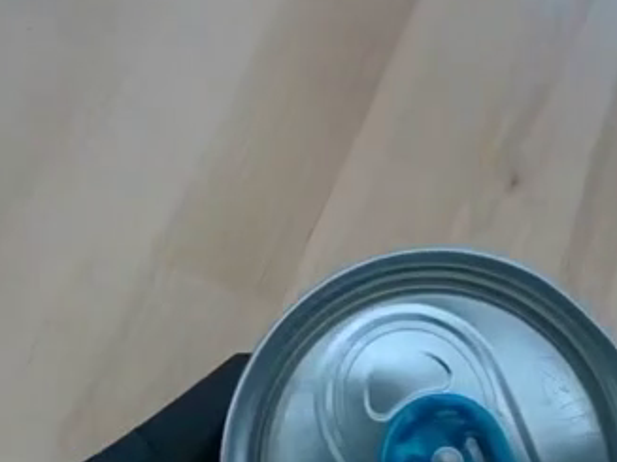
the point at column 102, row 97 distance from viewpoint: 22 cm.
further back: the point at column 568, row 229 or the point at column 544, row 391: The point at column 568, row 229.
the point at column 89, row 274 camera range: 21 cm.
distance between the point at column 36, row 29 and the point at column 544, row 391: 21 cm.
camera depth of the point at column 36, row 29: 22 cm.
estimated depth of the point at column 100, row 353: 20 cm.
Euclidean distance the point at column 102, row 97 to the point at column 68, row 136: 2 cm.
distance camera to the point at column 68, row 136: 22 cm.
